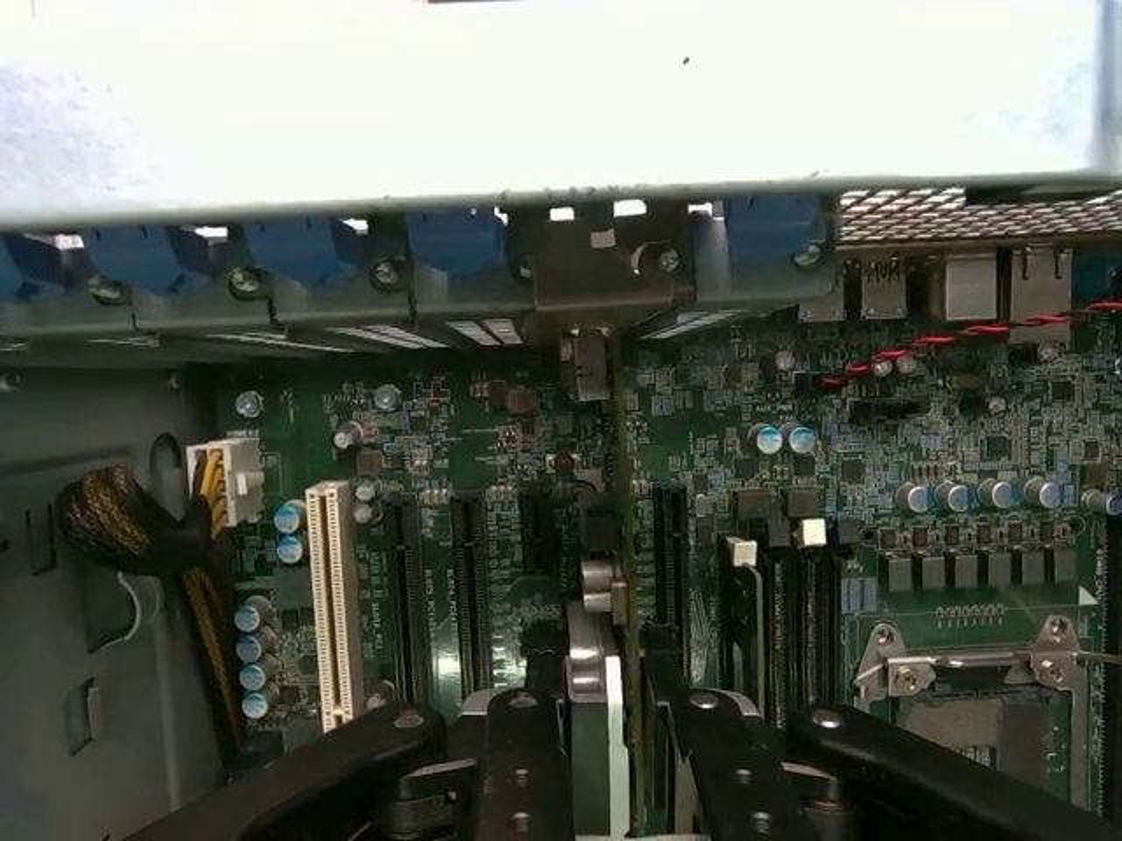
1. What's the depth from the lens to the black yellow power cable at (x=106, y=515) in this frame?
142mm
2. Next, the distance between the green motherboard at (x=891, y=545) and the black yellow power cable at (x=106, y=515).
212mm
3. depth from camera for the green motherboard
214mm
